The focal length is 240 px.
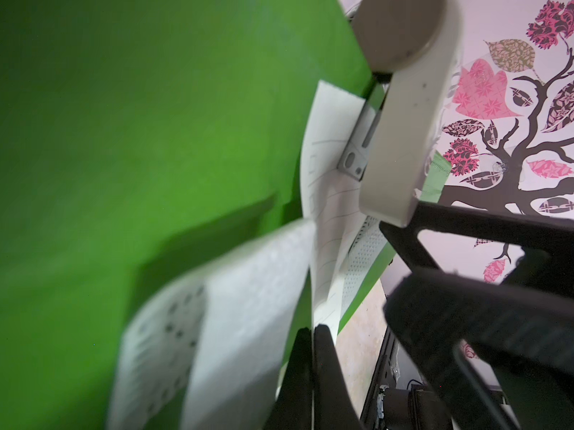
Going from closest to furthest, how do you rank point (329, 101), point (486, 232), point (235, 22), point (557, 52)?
point (235, 22) → point (329, 101) → point (486, 232) → point (557, 52)

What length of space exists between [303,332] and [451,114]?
0.72m

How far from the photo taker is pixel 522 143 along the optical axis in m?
0.52

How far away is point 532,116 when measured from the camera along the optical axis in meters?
0.50

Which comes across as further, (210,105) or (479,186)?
(479,186)

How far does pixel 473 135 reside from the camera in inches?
22.51

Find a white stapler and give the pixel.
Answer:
[399, 122]

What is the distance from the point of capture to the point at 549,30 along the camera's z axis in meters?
0.46

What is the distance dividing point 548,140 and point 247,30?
77.0cm

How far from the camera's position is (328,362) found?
0.07 metres

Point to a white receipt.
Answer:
(320, 208)

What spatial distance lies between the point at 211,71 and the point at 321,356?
0.254 ft

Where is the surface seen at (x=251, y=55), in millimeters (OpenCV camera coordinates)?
(-6, -25, 41)

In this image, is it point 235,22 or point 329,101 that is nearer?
point 235,22

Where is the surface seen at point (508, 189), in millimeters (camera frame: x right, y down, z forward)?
(556, -61, 553)

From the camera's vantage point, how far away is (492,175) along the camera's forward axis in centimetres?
56.5

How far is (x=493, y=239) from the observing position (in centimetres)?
8.9

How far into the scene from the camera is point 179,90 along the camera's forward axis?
0.04 m
